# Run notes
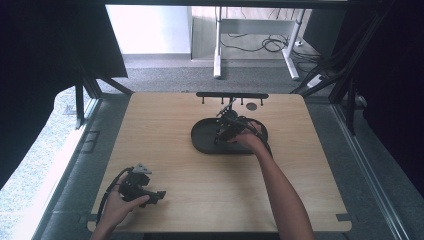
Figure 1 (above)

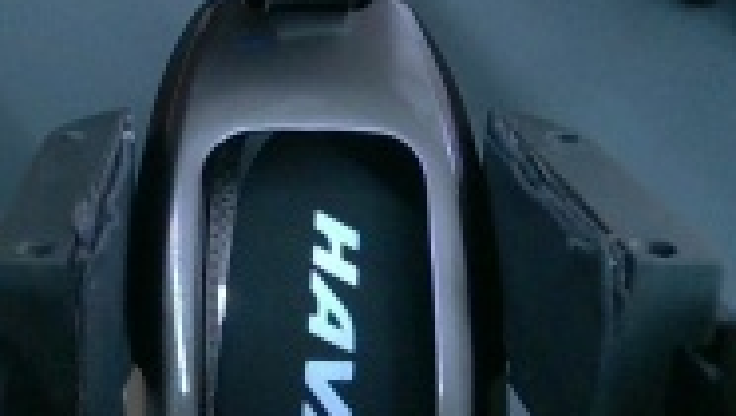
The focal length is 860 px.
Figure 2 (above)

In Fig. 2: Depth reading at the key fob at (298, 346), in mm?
87 millimeters from the camera.
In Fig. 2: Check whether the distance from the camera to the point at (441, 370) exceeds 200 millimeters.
No.
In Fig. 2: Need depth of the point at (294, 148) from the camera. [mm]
It's 91 millimeters away.
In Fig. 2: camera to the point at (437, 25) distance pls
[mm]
Somewhere near 179 millimeters.
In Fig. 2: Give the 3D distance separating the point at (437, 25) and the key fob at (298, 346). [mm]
Straight line: 108 millimeters.
